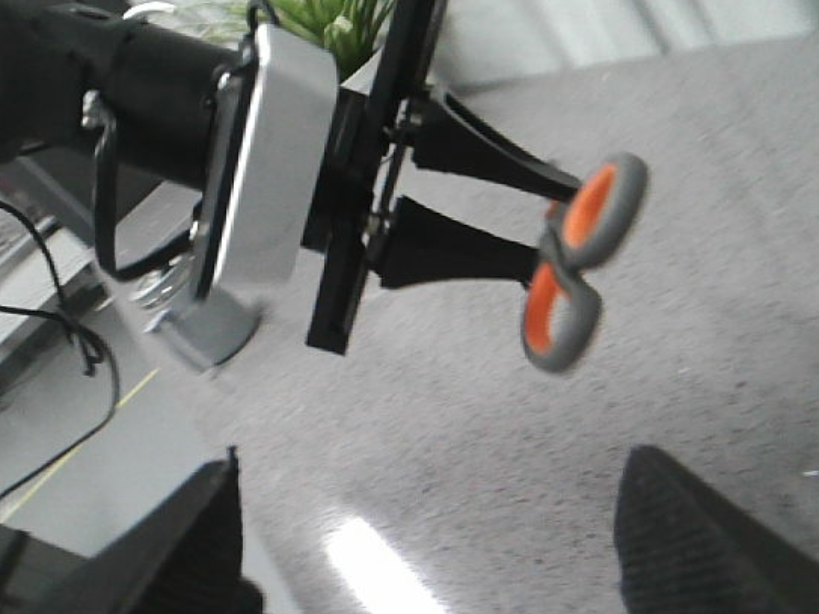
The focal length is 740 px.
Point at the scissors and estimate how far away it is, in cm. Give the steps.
Location: (585, 231)
Edges: (537, 366), (614, 155)
Span in the image = sqrt((614 - 537)**2 + (366 - 155)**2) = 225 px
Real span ~ 6.5 cm
Depth = focal length * real span / span in the image = 740 * 6.5 / 225 = 21.4 cm
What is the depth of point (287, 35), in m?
0.21
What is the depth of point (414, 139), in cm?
27.9
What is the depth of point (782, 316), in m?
0.43
